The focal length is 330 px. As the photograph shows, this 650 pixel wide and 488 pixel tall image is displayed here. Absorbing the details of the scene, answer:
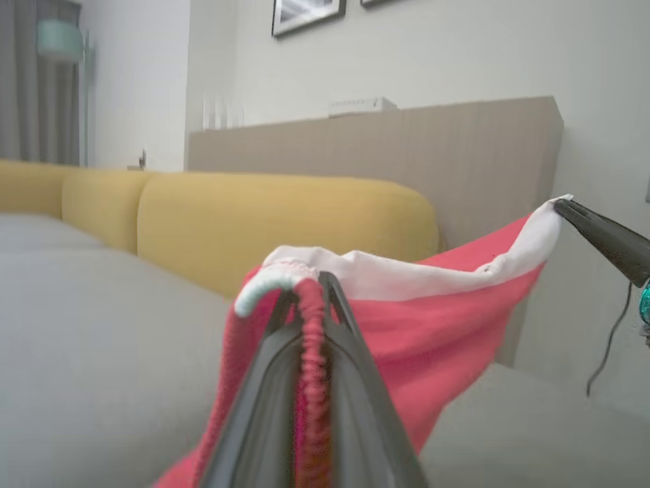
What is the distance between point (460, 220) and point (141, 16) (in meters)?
2.206

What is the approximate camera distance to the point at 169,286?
877 millimetres

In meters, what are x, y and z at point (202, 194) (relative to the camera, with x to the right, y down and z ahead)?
(-0.387, -0.155, 1.037)

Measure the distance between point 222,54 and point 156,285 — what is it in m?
1.411

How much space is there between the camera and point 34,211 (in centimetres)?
199.3

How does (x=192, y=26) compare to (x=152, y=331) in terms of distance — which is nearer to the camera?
(x=152, y=331)

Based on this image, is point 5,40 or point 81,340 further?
point 5,40

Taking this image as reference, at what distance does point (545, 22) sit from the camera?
94.3 cm

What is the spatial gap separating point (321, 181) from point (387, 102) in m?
0.389

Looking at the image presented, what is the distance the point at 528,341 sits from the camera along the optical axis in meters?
0.989

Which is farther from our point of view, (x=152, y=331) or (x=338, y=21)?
(x=338, y=21)

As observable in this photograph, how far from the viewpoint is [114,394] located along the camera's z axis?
40.5 cm

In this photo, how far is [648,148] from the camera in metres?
0.822

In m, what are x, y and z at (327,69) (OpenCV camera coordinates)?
(0.009, -0.738, 1.424)

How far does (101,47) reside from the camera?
2.386 meters

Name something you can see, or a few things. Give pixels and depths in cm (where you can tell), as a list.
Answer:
- grey sofa seat (47, 324): 54.9 cm
- red garment (433, 324)

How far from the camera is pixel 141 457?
0.362 metres

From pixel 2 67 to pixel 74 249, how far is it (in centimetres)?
243.0
